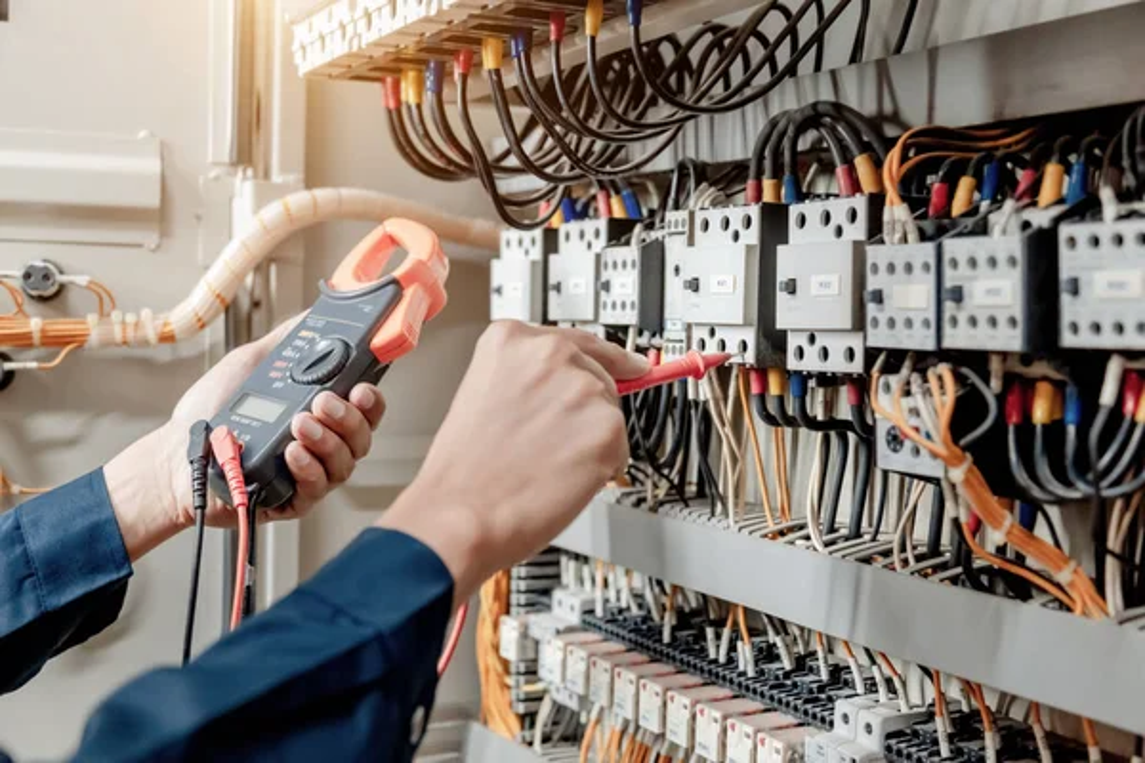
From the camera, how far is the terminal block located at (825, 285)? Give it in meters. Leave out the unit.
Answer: 1.128
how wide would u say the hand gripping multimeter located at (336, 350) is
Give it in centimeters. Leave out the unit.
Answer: 6.0
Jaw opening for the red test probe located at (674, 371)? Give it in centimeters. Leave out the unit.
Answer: 1.0
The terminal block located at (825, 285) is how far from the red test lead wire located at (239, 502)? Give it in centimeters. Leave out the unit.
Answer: 37.7
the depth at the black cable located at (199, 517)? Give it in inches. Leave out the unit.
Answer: 41.9
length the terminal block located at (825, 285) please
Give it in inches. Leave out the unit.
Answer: 4.2
